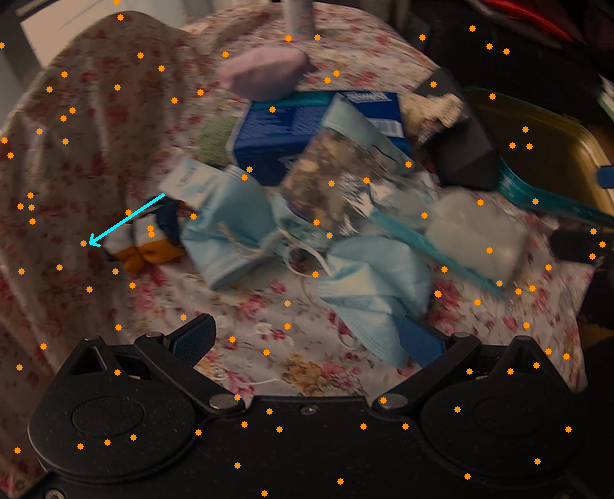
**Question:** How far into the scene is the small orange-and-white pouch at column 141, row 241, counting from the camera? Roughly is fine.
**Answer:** 212 millimeters

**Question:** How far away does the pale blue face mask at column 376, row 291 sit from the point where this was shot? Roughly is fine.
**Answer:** 164 millimeters

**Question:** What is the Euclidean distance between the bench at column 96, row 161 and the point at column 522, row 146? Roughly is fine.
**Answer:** 521 millimeters

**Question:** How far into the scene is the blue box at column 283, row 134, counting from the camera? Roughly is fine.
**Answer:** 224 millimeters

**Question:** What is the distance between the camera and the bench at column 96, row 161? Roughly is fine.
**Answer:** 241 millimeters

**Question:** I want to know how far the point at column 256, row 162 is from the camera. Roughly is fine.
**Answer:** 243 millimeters

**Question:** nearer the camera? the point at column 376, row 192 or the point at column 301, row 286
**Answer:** The point at column 376, row 192

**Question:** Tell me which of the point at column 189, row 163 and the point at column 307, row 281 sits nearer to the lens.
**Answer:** The point at column 307, row 281

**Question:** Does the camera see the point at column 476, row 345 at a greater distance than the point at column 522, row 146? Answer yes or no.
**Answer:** No

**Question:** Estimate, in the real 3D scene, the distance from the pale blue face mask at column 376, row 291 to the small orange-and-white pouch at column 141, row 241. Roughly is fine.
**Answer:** 190 millimeters

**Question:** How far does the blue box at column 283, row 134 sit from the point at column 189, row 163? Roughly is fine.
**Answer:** 111 millimeters

